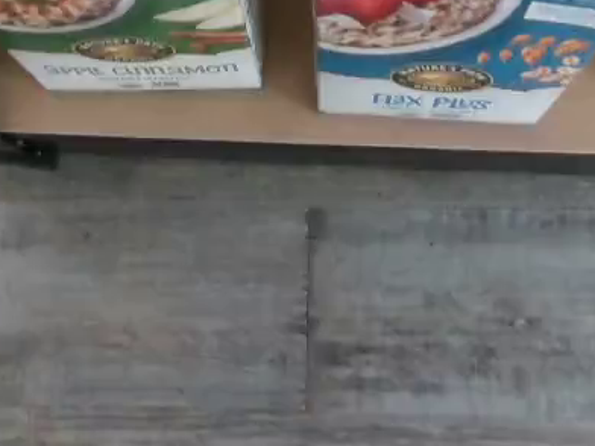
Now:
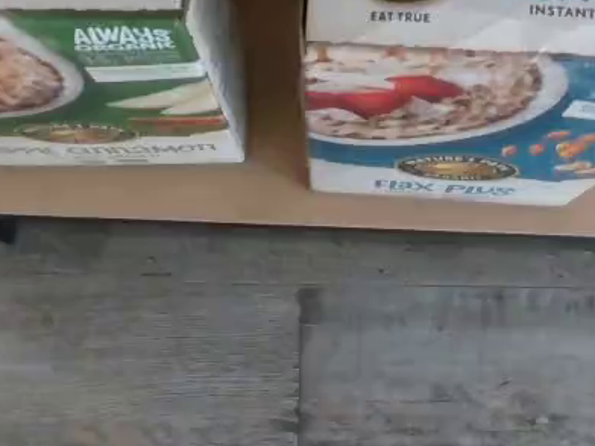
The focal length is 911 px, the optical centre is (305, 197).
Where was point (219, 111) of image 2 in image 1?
[243, 27]
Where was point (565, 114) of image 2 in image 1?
[526, 17]
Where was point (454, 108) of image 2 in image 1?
[436, 13]
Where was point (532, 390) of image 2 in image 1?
[511, 297]
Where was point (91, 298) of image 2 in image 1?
[125, 218]
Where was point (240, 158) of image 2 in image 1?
[258, 83]
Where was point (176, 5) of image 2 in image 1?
out of view
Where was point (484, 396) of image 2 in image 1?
[470, 302]
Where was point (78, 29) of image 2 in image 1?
out of view
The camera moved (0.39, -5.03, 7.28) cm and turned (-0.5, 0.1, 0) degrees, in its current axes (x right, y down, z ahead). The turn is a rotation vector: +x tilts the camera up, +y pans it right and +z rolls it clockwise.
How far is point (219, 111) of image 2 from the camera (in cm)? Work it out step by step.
Same point in image 1: (243, 27)
Lens distortion: small
With the camera's turn undone = (243, 27) rotated by (0.5, -0.1, 0) degrees = (241, 19)
Parallax in y = 19 - 111 = -92 px
Pixels from centre = 19 - 197 = -178 px
Depth = (focal length * move down - pixels from centre * move ahead) / parallax = (911 * (-5.03) - (-178) * 7.28) / (-92) = (-4582.33 - (-1295.84)) / (-92) = -3286.49 / (-92) = 35.7 cm
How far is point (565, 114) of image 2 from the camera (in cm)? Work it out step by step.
Same point in image 1: (526, 17)
Lens distortion: small
With the camera's turn undone = (526, 17) rotated by (0.5, -0.1, 0) degrees = (525, 9)
Parallax in y = 9 - 114 = -105 px
Pixels from centre = 9 - 197 = -188 px
Depth = (focal length * move down - pixels from centre * move ahead) / parallax = (911 * (-5.03) - (-188) * 7.28) / (-105) = (-4582.33 - (-1368.64)) / (-105) = -3213.69 / (-105) = 30.6 cm
